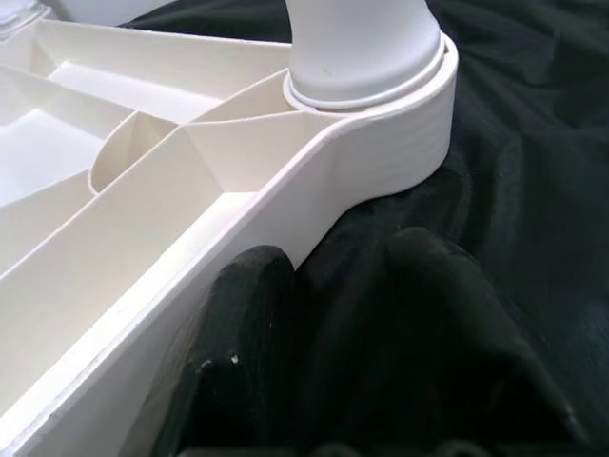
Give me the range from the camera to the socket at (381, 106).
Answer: About 10.7 cm.
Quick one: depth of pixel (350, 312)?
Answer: About 10.8 cm.
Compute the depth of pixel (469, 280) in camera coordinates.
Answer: About 7.0 cm.
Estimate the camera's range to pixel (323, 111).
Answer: About 11.3 cm.
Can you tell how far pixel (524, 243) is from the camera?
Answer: About 11.0 cm.
